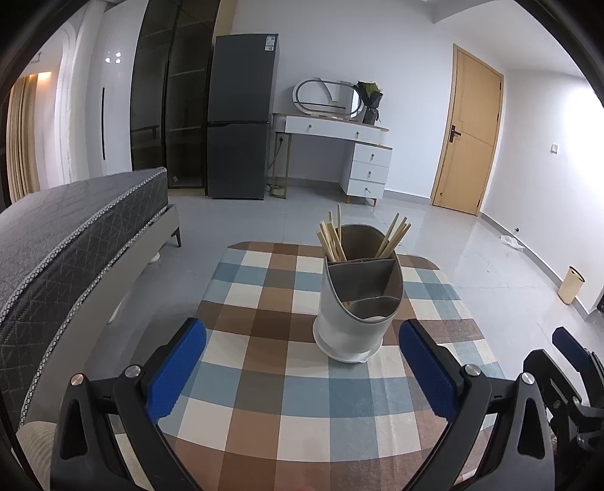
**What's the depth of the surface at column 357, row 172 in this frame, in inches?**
Along the camera's viewing axis, the surface at column 357, row 172 is 71.6 in out.

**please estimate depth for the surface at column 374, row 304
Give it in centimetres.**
The camera is separated from the surface at column 374, row 304 by 29.0 cm.

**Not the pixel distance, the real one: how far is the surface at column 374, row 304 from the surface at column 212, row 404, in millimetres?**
The surface at column 374, row 304 and the surface at column 212, row 404 are 253 mm apart.

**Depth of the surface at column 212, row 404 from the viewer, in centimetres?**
The depth of the surface at column 212, row 404 is 24.5 cm.

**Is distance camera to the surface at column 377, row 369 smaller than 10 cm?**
no

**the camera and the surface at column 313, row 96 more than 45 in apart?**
yes

